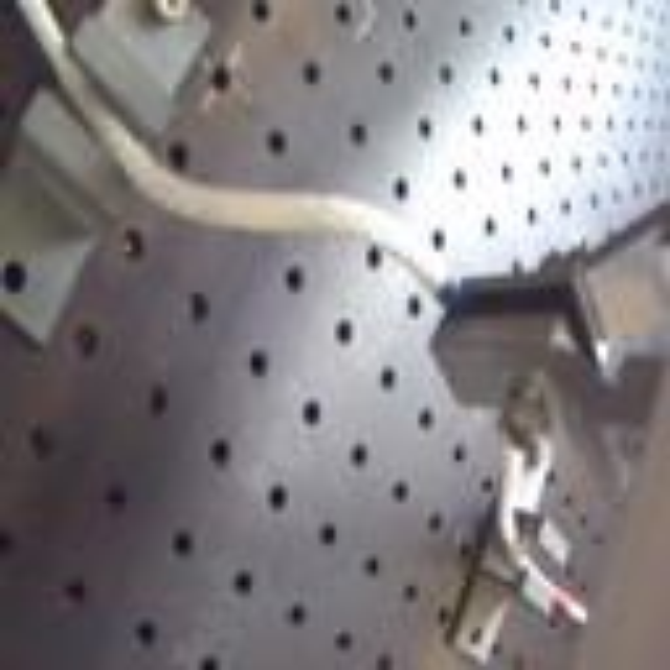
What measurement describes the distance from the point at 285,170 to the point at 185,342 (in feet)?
0.173

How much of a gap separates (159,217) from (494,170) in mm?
150

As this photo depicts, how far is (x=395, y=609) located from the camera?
0.679 feet

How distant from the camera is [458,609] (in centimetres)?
23.0

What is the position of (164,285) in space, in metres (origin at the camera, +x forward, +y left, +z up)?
(0.151, 0.050, 0.012)

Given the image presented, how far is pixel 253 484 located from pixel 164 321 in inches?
1.88

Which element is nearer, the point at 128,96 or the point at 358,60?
the point at 128,96

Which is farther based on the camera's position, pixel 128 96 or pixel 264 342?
pixel 264 342

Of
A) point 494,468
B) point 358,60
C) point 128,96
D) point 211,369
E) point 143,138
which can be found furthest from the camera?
point 494,468

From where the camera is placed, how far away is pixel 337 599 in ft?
0.624

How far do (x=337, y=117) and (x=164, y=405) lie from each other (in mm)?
93

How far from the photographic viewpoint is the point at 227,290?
16.3 cm

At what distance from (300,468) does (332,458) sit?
0.013m

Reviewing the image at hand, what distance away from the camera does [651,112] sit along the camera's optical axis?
0.350 m

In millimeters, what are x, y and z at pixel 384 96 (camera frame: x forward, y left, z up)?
(197, -17, 68)

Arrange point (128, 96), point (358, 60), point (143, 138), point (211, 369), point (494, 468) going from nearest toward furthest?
point (128, 96) < point (143, 138) < point (211, 369) < point (358, 60) < point (494, 468)

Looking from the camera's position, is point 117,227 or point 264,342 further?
point 264,342

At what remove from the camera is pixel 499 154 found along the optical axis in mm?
236

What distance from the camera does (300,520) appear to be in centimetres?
18.1

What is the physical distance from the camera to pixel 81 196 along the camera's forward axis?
117 millimetres

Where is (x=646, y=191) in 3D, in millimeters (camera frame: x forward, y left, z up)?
(341, -215, 78)

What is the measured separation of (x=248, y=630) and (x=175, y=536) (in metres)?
0.036

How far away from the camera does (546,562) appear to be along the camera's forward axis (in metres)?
0.275
